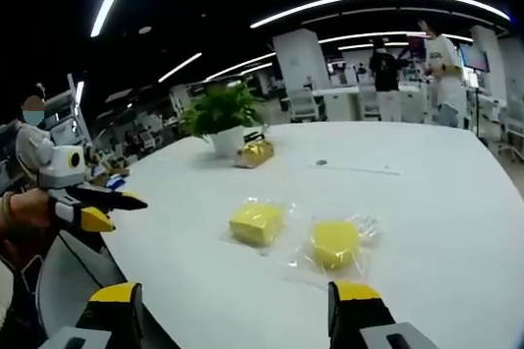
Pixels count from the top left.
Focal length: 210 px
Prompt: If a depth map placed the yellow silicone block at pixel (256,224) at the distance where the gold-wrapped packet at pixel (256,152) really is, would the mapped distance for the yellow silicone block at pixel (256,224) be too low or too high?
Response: too high

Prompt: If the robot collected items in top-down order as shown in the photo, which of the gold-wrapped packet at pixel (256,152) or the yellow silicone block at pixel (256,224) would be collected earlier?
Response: the gold-wrapped packet

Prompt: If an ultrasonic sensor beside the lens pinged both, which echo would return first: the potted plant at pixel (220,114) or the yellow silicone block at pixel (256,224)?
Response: the yellow silicone block

